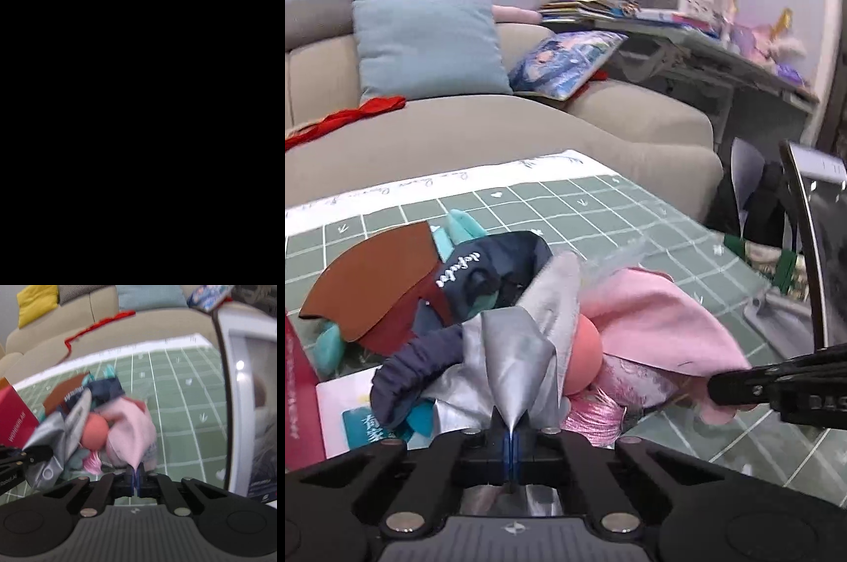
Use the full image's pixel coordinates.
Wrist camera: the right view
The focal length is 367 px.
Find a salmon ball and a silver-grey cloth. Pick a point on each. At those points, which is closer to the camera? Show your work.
Salmon ball: at (584, 354), depth ≈ 19.8 cm
Silver-grey cloth: at (517, 358), depth ≈ 13.9 cm
Depths: 13.9 < 19.8
Closer: silver-grey cloth
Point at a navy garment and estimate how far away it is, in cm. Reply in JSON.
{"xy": [503, 275], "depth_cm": 24.9}
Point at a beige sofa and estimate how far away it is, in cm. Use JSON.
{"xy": [463, 128], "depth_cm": 62.4}
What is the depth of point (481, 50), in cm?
83.0
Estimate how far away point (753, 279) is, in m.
0.33
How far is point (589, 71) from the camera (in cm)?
81.0
